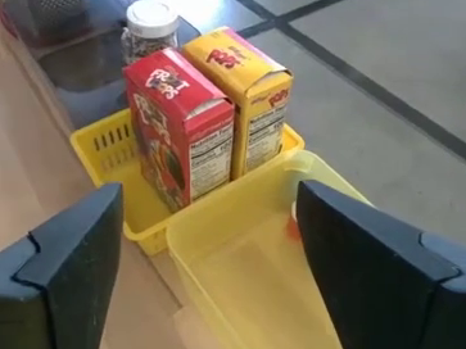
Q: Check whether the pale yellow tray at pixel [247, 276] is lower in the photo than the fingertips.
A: Yes.
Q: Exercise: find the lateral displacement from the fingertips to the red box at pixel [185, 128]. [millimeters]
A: 7 mm to the left.
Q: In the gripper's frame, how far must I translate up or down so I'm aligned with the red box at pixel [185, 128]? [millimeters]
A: 30 mm down.
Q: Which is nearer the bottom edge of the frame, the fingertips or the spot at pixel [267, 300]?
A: The spot at pixel [267, 300].
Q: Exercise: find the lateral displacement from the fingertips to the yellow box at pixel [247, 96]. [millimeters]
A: 31 mm to the right.
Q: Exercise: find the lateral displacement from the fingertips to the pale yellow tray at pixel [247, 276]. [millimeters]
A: 39 mm to the right.
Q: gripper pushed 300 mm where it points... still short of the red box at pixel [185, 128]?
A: No.
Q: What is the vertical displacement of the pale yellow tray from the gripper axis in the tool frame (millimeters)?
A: 152 mm down.
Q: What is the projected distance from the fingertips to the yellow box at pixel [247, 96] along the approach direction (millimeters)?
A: 154 mm.
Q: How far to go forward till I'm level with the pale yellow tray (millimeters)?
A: 153 mm.
